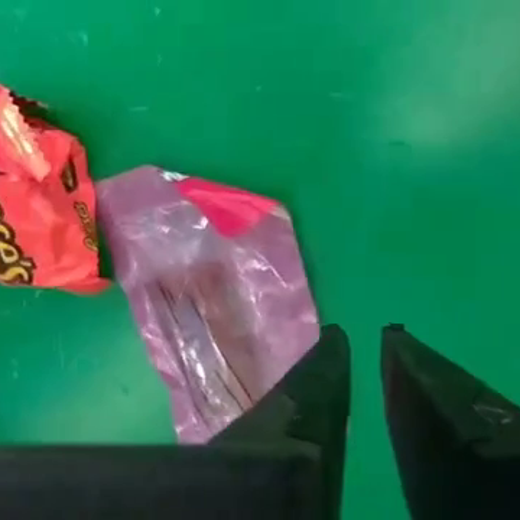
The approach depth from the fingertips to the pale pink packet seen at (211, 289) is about 0.058 m.
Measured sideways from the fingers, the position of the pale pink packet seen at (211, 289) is 0.050 m left.
